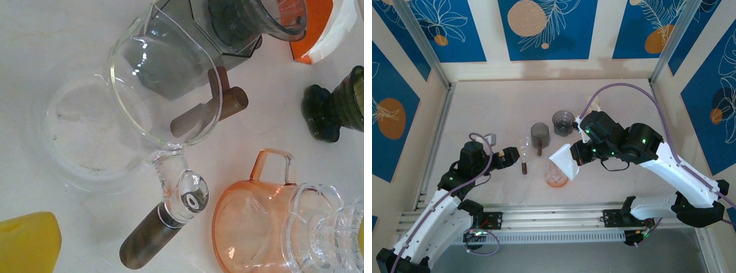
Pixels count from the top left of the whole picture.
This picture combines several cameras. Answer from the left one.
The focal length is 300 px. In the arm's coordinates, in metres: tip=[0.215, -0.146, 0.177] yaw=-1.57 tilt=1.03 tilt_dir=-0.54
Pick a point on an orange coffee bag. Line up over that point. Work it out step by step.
Orange coffee bag: at (318, 0)
Spot straight below the gripper: (59, 230)
Gap right in the image ~ 0.282 m
Gap up in the image ~ 0.311 m
Image right, in the arm's axes = (cos(yaw), sin(yaw)) = (cos(-1.57), sin(-1.57)) = (0.001, -1.000)
Image up, in the arm's axes = (-sin(yaw), cos(yaw)) = (1.000, 0.001)
Move = gap right * image right + gap up * image up = 0.282 * (0.001, -1.000) + 0.311 * (1.000, 0.001) = (0.311, -0.282) m
Goal = tip + move = (0.215, -0.146) + (0.311, -0.282) = (0.526, -0.428) m
Length of the move = sqrt(0.311**2 + (-0.282)**2) = 0.420 m
Lined up before moving (within 0.02 m)? 0.420 >= 0.02, so no
